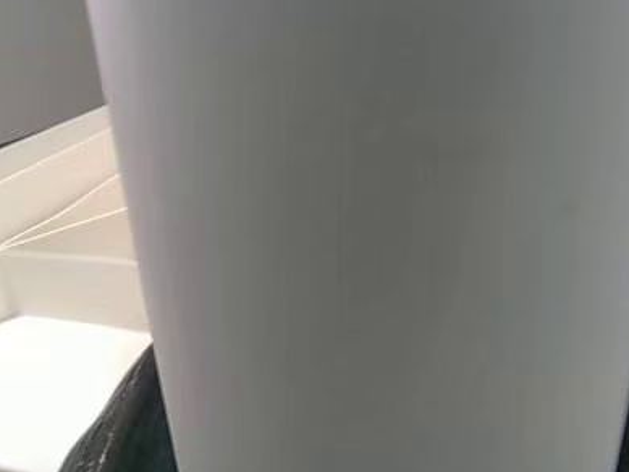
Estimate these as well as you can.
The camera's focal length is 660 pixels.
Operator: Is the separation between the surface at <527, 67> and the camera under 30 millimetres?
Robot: no
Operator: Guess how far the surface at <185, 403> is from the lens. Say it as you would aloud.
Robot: fifty-seven millimetres
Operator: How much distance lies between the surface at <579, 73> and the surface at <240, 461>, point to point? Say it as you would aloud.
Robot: forty-one millimetres
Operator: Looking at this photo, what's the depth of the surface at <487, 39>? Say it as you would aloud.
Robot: forty-six millimetres
